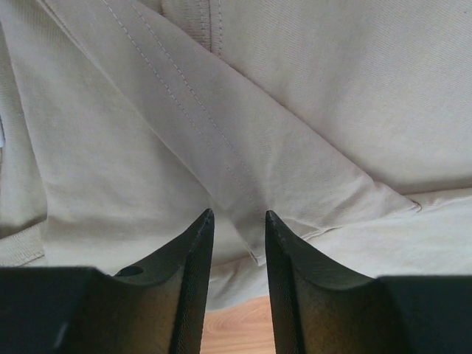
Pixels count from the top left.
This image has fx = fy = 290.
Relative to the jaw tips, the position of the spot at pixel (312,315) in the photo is lower.
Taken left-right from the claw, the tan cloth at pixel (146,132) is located 0.040 m to the left.
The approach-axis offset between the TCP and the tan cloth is 0.015 m.
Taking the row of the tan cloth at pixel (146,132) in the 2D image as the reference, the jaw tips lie below it.
